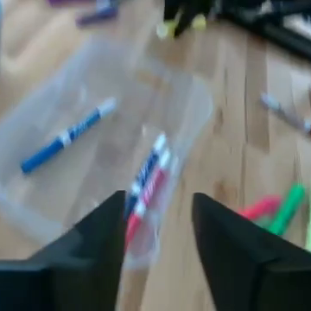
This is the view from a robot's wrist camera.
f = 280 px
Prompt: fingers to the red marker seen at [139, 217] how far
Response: 161 mm away.

